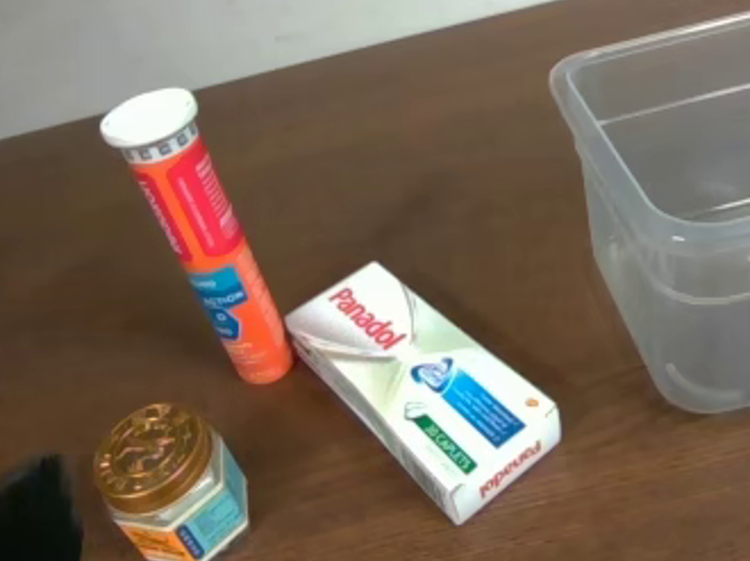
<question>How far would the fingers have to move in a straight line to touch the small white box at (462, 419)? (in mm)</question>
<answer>Around 176 mm to the small white box at (462, 419).</answer>
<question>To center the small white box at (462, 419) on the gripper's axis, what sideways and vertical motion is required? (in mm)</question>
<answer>To line the gripper up with the small white box at (462, 419) in its own frame, it should move 8 mm to the right and 107 mm down.</answer>
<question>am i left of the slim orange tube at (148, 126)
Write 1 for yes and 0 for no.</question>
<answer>0</answer>
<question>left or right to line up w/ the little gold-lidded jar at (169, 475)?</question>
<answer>My answer: left.</answer>
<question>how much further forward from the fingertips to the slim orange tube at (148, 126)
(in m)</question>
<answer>Approximately 0.175 m.</answer>
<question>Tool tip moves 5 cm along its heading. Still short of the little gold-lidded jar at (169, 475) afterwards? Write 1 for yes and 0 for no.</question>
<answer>1</answer>
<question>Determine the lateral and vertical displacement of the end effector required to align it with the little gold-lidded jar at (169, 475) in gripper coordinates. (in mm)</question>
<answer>The alignment correction needed for the little gold-lidded jar at (169, 475) in the gripper's own frame is 89 mm to the left and 108 mm down.</answer>
